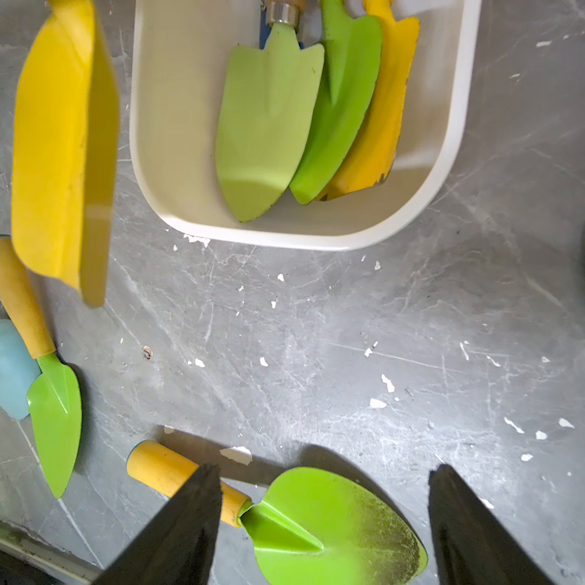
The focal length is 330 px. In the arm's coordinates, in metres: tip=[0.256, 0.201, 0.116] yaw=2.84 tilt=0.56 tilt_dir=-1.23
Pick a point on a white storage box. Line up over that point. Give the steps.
White storage box: pixel (187, 33)
Going straight down, the gripper lands at: (380, 380)
Gap right in the image ~ -0.106 m
Gap up in the image ~ 0.190 m
Image right, in the arm's axes = (cos(yaw), sin(yaw)) = (cos(2.84), sin(2.84)) = (-0.955, 0.297)
Image up, in the arm's axes = (-sin(yaw), cos(yaw)) = (-0.297, -0.955)
Move = gap right * image right + gap up * image up = -0.106 * (-0.955, 0.297) + 0.190 * (-0.297, -0.955) = (0.045, -0.213) m
New position = tip + move = (0.256, 0.201) + (0.045, -0.213) = (0.301, -0.012) m
Length of the move = sqrt(0.045**2 + (-0.213)**2) = 0.218 m
Lined up to begin with (within 0.02 m)? 0.218 >= 0.02, so no
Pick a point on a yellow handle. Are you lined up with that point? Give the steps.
Yellow handle: pixel (5, 269)
Going straight down, the gripper lands at: (380, 380)
Gap right in the image ~ -0.307 m
Gap up in the image ~ 0.065 m
Image right, in the arm's axes = (cos(yaw), sin(yaw)) = (cos(2.84), sin(2.84)) = (-0.955, 0.297)
Image up, in the arm's axes = (-sin(yaw), cos(yaw)) = (-0.297, -0.955)
Move = gap right * image right + gap up * image up = -0.307 * (-0.955, 0.297) + 0.065 * (-0.297, -0.955) = (0.274, -0.153) m
New position = tip + move = (0.256, 0.201) + (0.274, -0.153) = (0.530, 0.048) m
Length of the move = sqrt(0.274**2 + (-0.153)**2) = 0.314 m
Lined up (within 0.02 m)? 0.314 >= 0.02, so no
